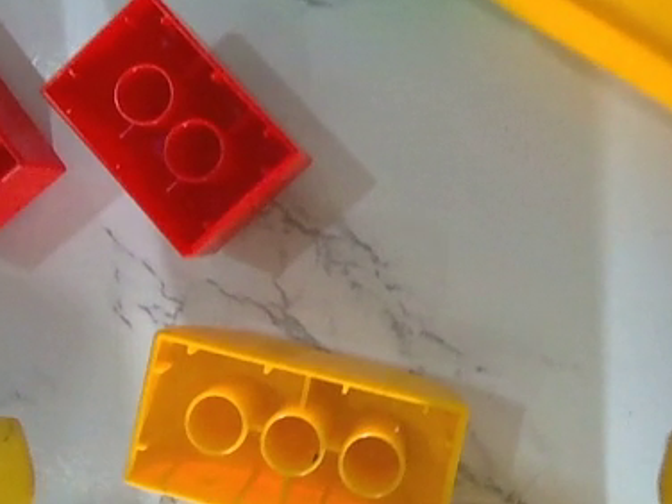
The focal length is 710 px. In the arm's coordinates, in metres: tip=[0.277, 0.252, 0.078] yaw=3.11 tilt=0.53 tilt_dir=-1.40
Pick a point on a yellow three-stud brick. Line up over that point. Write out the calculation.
Yellow three-stud brick: pixel (295, 442)
Spot straight below the gripper: (376, 390)
Error right in the picture ≈ -0.016 m
Error up in the picture ≈ -0.011 m
Picture right, in the arm's axes = (cos(yaw), sin(yaw)) = (cos(3.11), sin(3.11)) = (-1.000, 0.032)
Picture up, in the arm's axes = (-sin(yaw), cos(yaw)) = (-0.032, -1.000)
Move = error right · picture right + error up · picture up = -0.016 · (-1.000, 0.032) + (-0.011) · (-0.032, -1.000) = (0.016, 0.010) m
Goal = tip + move = (0.277, 0.252) + (0.016, 0.010) = (0.293, 0.262) m
Distance to move = √(0.016² + 0.010²) = 0.019 m
Lined up to begin with (within 0.02 m)? 0.019 < 0.02, so yes
